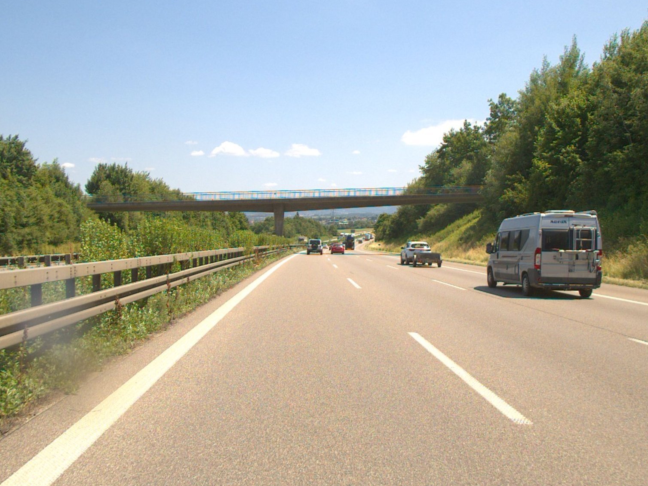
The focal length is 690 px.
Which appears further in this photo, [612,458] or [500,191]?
[500,191]

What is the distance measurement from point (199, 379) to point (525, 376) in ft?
12.0

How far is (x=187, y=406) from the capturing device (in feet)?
20.6

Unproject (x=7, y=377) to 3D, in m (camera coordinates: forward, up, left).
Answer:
(6.48, -1.20, 2.97)

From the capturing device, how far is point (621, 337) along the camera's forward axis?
11635mm

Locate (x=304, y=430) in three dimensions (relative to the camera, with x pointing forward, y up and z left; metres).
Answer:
(5.63, -1.45, 0.16)

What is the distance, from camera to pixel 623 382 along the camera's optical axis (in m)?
7.75

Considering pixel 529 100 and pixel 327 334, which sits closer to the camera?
pixel 327 334

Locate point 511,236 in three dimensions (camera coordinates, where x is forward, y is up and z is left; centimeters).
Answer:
(2337, 19, -628)

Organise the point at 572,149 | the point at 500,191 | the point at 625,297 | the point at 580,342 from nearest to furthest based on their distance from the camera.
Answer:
the point at 580,342
the point at 625,297
the point at 572,149
the point at 500,191

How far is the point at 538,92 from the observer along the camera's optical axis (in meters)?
74.8

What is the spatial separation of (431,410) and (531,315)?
9.23 metres

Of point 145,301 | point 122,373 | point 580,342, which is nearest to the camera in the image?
point 122,373

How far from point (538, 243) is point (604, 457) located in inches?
644

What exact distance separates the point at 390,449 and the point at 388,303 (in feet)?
38.7

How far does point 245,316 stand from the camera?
1360cm

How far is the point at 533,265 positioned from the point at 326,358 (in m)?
13.6

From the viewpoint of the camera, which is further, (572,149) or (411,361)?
(572,149)

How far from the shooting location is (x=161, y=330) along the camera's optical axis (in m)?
11.4

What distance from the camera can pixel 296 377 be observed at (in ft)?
25.4

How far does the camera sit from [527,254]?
71.2 feet

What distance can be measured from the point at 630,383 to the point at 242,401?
14.1 ft

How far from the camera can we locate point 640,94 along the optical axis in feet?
146
